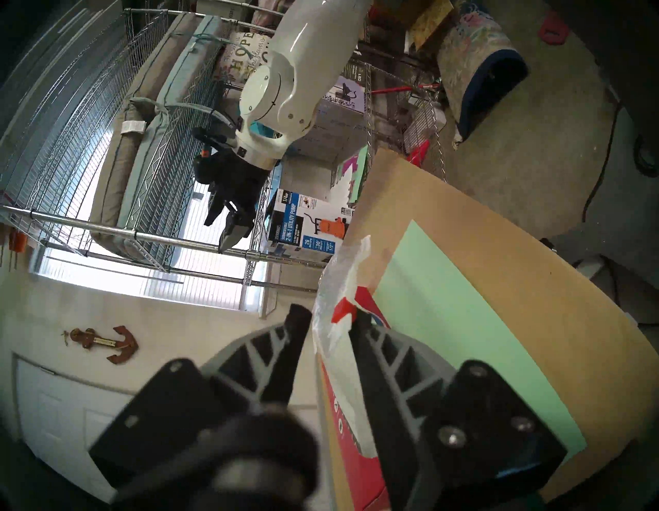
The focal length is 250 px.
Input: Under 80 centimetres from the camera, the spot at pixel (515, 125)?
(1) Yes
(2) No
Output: (2) No
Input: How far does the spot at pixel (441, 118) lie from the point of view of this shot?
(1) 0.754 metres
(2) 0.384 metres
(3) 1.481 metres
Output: (3) 1.481 metres
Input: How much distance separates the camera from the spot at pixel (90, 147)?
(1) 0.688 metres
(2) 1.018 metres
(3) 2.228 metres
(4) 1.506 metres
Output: (2) 1.018 metres
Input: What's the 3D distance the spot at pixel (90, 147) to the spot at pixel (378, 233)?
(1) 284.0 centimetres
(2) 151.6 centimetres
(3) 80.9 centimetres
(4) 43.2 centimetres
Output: (2) 151.6 centimetres
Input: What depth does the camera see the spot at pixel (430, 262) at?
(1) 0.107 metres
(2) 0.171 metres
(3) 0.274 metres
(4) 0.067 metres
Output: (3) 0.274 metres
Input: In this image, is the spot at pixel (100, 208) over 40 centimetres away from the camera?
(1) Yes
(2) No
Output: (1) Yes
